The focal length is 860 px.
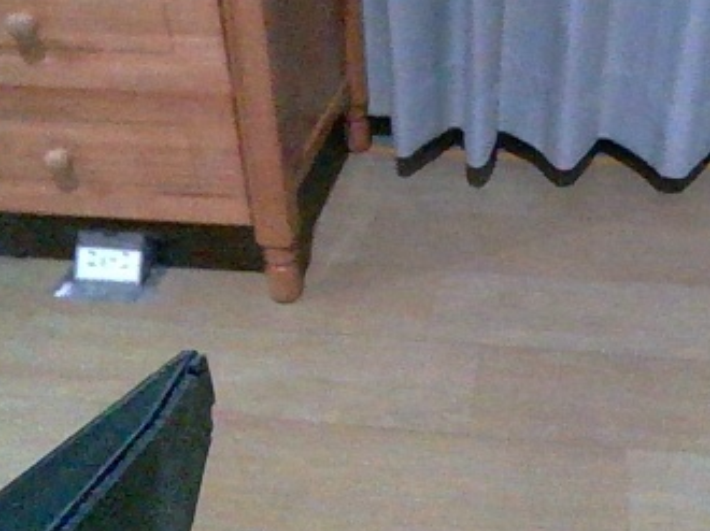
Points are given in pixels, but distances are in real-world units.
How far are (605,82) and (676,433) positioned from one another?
0.48m

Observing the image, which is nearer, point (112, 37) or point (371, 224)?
point (112, 37)

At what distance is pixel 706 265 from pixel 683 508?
14.44 inches

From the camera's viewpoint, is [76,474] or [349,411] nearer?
[76,474]

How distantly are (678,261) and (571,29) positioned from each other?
1.027ft

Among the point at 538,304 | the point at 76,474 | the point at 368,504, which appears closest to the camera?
the point at 76,474

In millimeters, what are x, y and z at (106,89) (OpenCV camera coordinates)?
(-233, -169, 844)

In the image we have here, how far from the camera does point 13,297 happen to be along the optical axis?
3.396ft

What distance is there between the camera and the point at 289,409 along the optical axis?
0.87 m

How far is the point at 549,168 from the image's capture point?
119.2cm

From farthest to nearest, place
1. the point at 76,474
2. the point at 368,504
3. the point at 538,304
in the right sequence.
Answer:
1. the point at 538,304
2. the point at 368,504
3. the point at 76,474

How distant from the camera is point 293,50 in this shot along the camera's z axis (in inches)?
33.51

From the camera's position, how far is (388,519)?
75.1cm

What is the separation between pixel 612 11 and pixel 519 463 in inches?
21.95

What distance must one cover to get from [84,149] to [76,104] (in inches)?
1.90

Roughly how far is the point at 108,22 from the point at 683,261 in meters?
0.69

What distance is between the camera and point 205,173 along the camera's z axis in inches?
34.42

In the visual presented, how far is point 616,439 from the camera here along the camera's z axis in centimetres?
79.4

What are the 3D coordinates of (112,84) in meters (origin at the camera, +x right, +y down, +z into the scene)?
(-0.226, -0.173, 0.841)

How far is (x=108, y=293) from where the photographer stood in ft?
3.38

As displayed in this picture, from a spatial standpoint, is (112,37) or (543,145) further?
(543,145)

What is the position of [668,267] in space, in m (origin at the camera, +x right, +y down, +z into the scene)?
(0.376, 0.004, 0.994)

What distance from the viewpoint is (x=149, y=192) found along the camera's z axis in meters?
0.90
